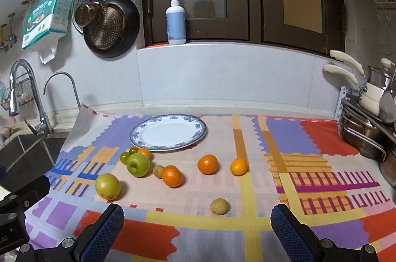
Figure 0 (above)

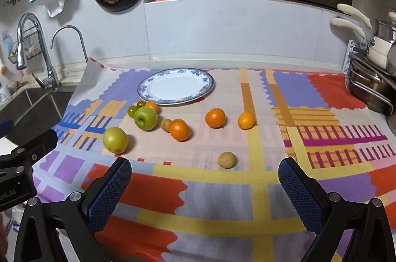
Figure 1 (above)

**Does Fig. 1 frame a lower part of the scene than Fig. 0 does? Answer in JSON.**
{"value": "yes"}

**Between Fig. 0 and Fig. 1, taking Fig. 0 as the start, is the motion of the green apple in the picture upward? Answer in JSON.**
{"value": "yes"}

